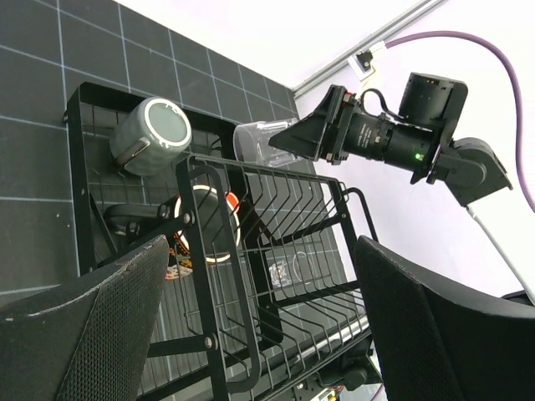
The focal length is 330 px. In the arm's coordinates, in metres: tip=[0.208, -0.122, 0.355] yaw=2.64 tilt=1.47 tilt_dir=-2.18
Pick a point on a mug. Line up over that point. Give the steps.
Mug: at (153, 135)
Spot straight below the gripper: (35, 333)
Offset right in the image ≈ 0.031 m
Offset up in the image ≈ 0.232 m
Image right, in the arm's axes = (cos(yaw), sin(yaw)) = (cos(2.64), sin(2.64)) = (-0.877, 0.481)
Image up, in the arm's axes = (-sin(yaw), cos(yaw)) = (-0.481, -0.877)
Move = offset right * image right + offset up * image up = 0.031 * (-0.877, 0.481) + 0.232 * (-0.481, -0.877) = (-0.139, -0.189) m
Target = tip + move = (0.208, -0.122) + (-0.139, -0.189) = (0.069, -0.311) m
Length of the move = sqrt((-0.139)^2 + (-0.189)^2) = 0.235 m
Lined up to begin with (within 0.02 m)? 0.235 >= 0.02, so no
